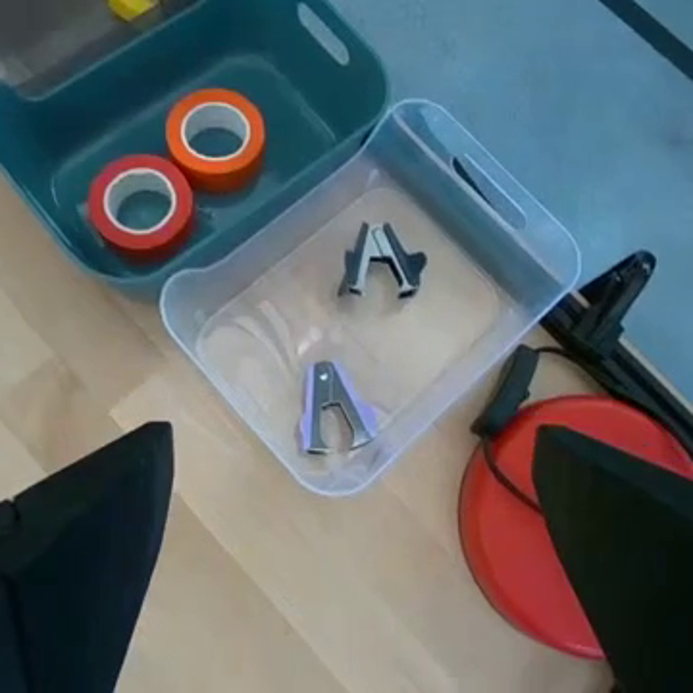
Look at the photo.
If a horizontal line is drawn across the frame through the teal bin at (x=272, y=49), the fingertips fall below it.
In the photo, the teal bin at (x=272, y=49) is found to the left of the gripper.
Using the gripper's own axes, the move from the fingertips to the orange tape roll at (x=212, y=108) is 6.7 cm to the left, 5.7 cm up and 32.4 cm forward.
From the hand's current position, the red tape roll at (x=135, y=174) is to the left.
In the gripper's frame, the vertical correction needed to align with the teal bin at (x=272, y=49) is 9.4 cm up.
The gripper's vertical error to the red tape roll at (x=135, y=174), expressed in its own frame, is 1.9 cm up.
